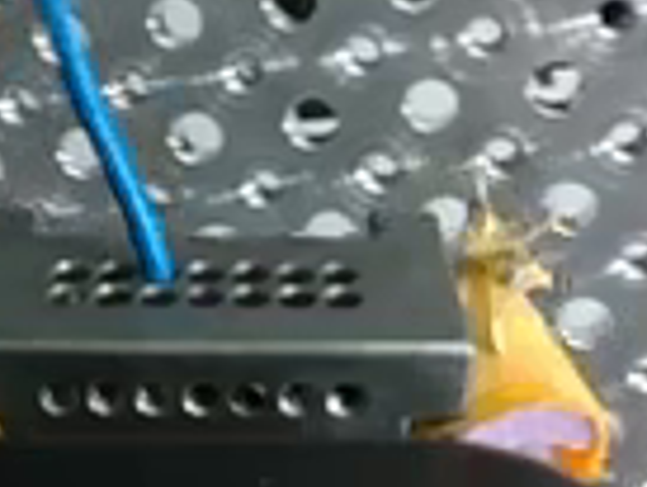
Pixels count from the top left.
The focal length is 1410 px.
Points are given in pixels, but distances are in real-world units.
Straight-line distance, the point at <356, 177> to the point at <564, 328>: 4.4cm.
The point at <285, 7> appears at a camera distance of 23.6cm.
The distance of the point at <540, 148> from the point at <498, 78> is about 1.4cm.
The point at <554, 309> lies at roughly 24.6cm from the camera.
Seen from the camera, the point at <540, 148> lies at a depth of 23.8cm.
